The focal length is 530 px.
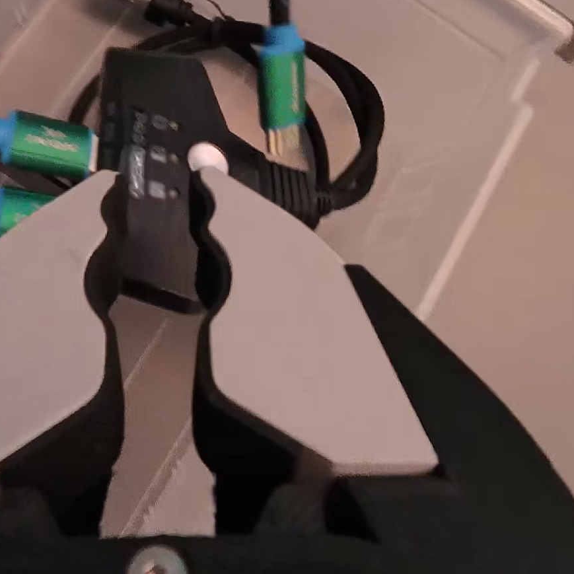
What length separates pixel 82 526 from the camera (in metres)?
0.23

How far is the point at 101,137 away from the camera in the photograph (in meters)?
0.16

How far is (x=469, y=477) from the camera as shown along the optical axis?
73mm

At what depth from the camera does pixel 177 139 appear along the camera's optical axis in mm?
166

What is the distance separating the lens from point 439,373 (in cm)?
8.5

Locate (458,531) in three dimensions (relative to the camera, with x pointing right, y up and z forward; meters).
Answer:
(0.017, -0.025, 0.068)

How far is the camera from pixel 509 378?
31.3 cm

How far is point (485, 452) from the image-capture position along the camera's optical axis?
0.249 feet

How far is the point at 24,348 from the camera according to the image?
0.244ft

